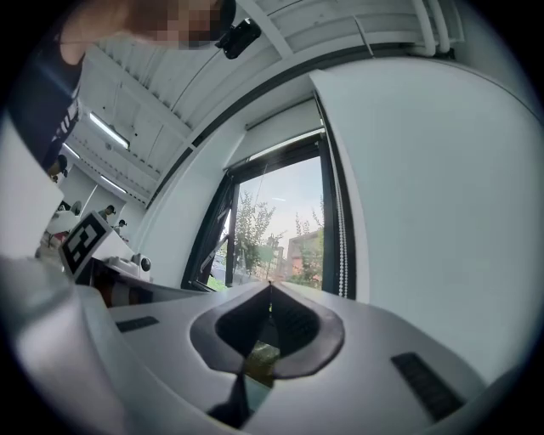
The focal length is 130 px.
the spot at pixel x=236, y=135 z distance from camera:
1036 millimeters
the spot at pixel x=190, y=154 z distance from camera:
1688 millimeters
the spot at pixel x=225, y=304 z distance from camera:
66 millimeters
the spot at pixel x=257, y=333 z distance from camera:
83 millimeters
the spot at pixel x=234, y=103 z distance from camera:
1055 millimeters
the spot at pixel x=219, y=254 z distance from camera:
782 millimeters
